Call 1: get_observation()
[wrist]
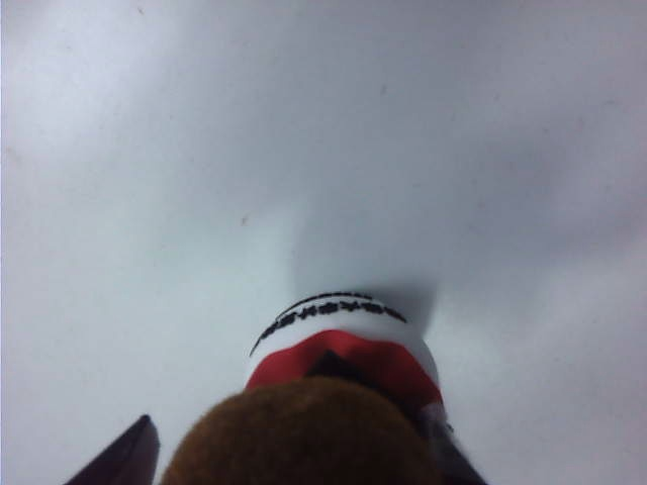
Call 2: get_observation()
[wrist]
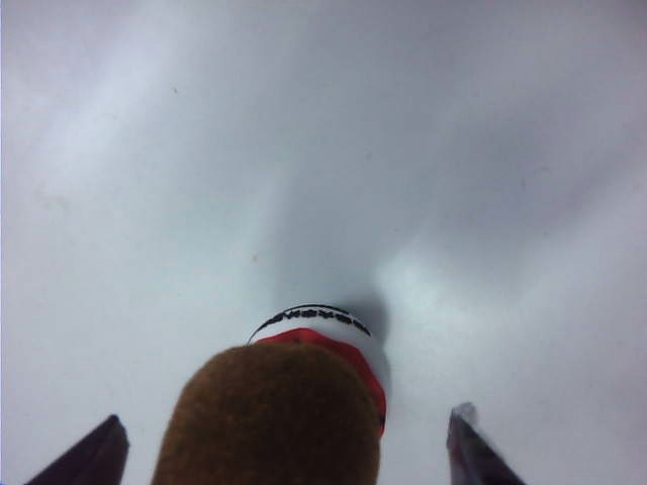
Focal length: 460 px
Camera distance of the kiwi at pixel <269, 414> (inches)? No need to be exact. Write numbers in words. Four inches
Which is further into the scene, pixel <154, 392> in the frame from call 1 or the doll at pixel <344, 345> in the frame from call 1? Pixel <154, 392> in the frame from call 1
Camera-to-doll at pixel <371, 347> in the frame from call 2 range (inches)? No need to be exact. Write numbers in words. Seven inches
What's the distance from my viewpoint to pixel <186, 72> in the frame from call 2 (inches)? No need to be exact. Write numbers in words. Seven inches
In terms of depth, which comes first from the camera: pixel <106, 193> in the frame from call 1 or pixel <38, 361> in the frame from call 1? Pixel <106, 193> in the frame from call 1
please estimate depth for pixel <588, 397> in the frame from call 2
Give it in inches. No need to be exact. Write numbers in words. Seven inches
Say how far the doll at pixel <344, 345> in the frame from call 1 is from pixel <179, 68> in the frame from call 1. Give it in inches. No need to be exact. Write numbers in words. Four inches
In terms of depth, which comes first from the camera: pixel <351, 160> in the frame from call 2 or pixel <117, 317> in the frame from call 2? Pixel <351, 160> in the frame from call 2
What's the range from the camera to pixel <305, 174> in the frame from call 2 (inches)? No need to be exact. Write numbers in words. Seven inches
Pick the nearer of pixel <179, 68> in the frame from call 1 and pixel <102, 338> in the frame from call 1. Pixel <179, 68> in the frame from call 1
